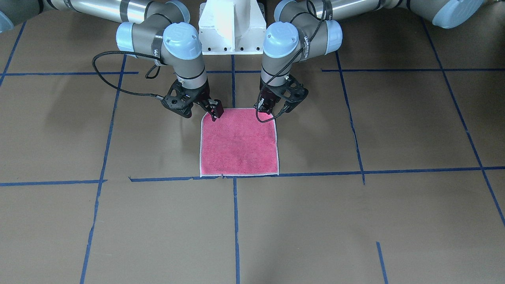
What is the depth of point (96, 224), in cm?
75.8
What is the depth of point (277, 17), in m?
0.75
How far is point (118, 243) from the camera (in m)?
0.75
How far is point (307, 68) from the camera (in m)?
1.01
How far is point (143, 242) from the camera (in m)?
0.75
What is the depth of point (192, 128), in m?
0.89
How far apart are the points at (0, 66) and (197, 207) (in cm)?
87.5
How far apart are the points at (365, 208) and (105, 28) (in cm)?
113.4
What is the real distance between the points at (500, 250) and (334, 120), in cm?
59.6
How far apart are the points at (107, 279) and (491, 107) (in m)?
1.34
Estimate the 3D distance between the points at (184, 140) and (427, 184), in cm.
77.6
